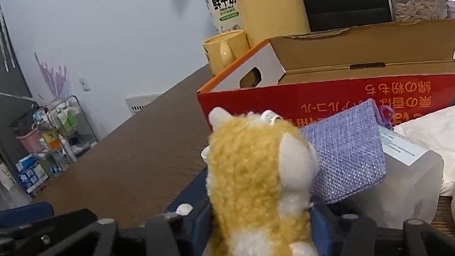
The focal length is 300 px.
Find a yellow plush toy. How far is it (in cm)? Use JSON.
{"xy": [263, 166], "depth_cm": 10.9}
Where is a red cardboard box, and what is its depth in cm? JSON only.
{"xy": [321, 83], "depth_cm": 25.8}
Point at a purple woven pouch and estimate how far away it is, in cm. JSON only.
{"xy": [345, 140], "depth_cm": 16.5}
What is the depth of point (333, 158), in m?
0.16
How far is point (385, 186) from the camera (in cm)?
15.6
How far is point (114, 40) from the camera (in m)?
1.20
